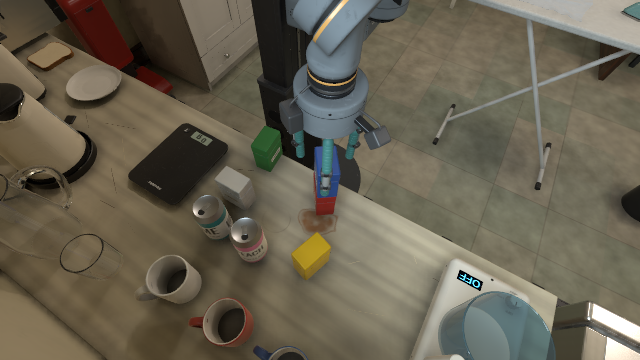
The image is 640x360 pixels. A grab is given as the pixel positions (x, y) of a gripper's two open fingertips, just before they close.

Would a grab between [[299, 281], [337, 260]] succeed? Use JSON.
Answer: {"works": false, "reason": "slips"}

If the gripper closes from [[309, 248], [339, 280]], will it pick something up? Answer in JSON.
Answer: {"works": false, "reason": "finger_hits_object"}

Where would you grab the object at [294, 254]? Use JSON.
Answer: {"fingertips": [[301, 239], [319, 273]]}

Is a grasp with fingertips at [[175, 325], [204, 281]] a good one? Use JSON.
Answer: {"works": false, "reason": "misses"}

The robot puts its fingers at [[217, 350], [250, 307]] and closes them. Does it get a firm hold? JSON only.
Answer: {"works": true}

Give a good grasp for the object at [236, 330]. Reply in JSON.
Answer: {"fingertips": [[209, 344], [235, 297]]}

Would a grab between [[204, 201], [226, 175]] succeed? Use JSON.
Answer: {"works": false, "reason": "finger_hits_object"}

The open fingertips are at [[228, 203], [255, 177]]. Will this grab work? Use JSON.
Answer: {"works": true}

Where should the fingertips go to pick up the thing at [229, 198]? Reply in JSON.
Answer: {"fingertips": [[215, 190], [254, 182]]}

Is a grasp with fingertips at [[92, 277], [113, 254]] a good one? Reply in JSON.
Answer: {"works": false, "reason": "finger_hits_object"}

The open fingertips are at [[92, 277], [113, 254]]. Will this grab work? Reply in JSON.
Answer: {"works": false, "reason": "finger_hits_object"}

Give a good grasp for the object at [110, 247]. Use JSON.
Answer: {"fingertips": [[83, 281], [115, 243]]}

